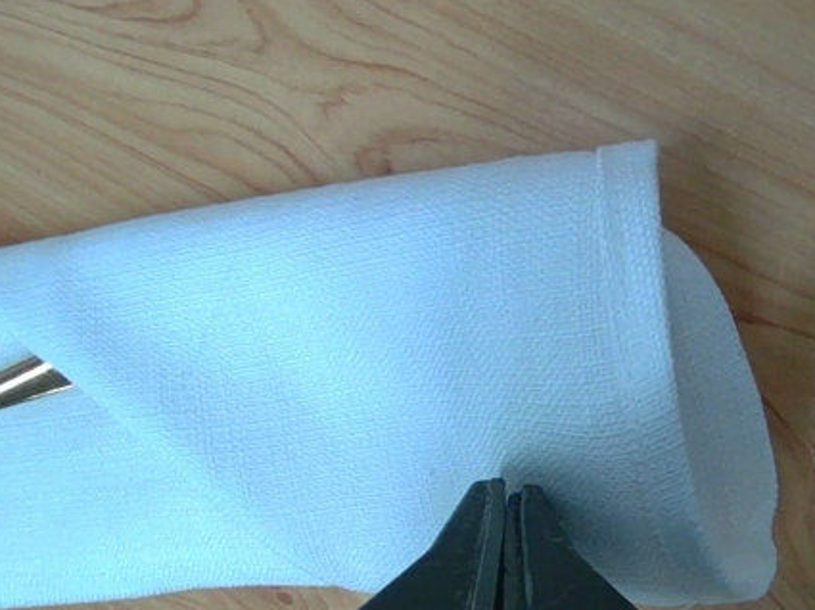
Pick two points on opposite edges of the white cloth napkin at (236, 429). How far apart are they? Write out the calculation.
Physical size ≈ 8.2 cm
Edges: (209, 208), (255, 585)
Apparent size = √((255 − 209)² + (585 − 208)²) = 380 px
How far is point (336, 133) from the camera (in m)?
0.169
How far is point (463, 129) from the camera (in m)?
0.160
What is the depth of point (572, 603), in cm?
9.1
